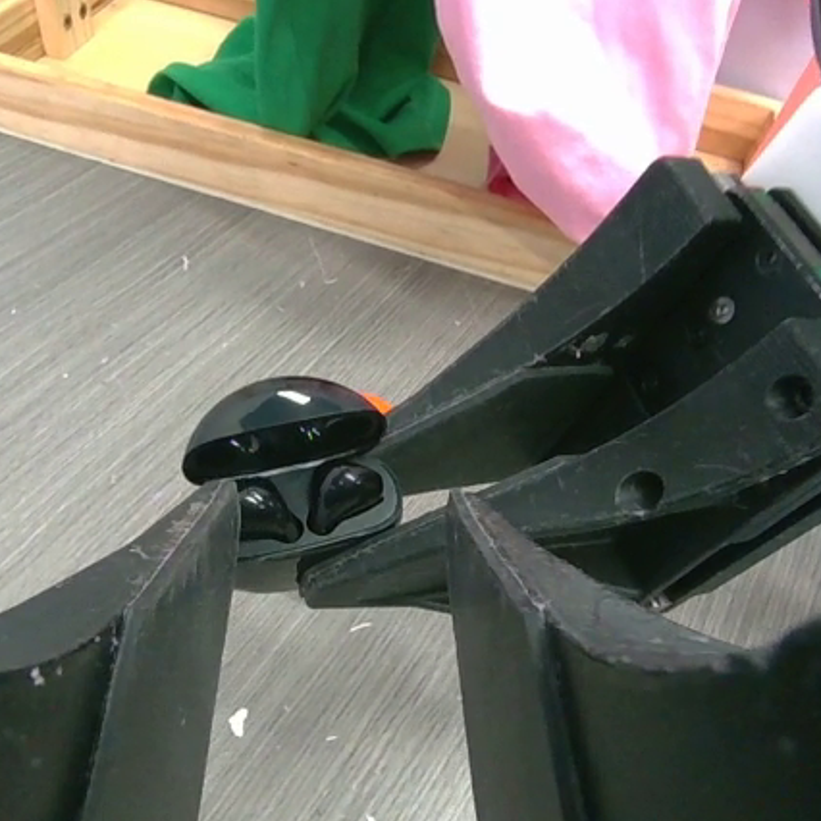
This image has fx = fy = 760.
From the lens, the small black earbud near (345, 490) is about 16.9 cm away.
